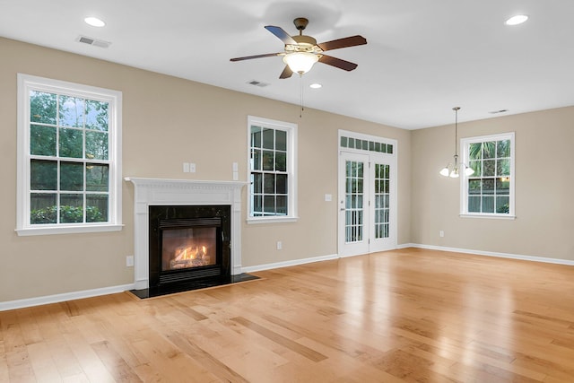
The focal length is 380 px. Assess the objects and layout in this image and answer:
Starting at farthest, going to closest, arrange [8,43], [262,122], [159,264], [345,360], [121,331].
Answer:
1. [262,122]
2. [159,264]
3. [8,43]
4. [121,331]
5. [345,360]

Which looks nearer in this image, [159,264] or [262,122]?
[159,264]

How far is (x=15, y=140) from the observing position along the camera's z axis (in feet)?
12.6

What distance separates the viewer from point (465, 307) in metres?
3.95

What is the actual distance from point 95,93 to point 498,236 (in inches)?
282

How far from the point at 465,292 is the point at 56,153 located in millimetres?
4959

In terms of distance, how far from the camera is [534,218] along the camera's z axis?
6.77m

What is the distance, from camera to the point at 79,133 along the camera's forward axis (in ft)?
14.1

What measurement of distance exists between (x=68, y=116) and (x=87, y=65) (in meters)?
0.61

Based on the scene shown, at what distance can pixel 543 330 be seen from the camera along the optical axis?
10.7ft

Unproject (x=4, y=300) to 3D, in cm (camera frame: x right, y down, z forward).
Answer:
(-281, 108, 375)

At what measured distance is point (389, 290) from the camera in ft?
15.2

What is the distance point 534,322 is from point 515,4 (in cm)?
278

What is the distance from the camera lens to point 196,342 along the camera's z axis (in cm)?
298

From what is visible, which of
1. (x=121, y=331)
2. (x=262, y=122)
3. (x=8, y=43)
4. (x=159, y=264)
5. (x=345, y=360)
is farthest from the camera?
(x=262, y=122)

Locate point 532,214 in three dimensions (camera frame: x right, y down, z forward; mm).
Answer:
(4424, 421, 6805)

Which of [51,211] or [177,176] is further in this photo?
[177,176]

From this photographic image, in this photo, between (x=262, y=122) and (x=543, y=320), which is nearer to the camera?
(x=543, y=320)

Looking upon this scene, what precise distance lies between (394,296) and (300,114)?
343 centimetres

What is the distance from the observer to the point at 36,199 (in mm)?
4000

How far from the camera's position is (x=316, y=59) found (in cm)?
325

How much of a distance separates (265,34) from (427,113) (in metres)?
4.33

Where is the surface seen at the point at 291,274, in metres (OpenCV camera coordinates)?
(0.07, 1.21, 5.55)
